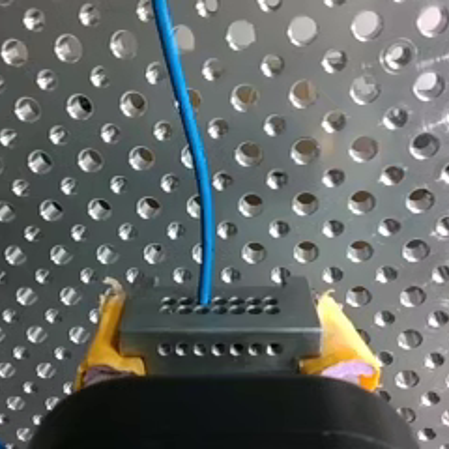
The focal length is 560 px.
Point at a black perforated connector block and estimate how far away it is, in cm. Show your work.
Position in the image: (247, 333)
Edges: (120, 331), (318, 324)
Span in the image = √((318 - 120)² + (331 - 324)²) = 198 px
True span ≈ 4.1 cm
Distance from the camera = focal length × true span / span in the image = 560 × 4.1 / 198 = 11.6 cm
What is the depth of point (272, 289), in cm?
12.7
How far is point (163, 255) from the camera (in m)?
0.23
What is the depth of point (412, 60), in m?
0.18
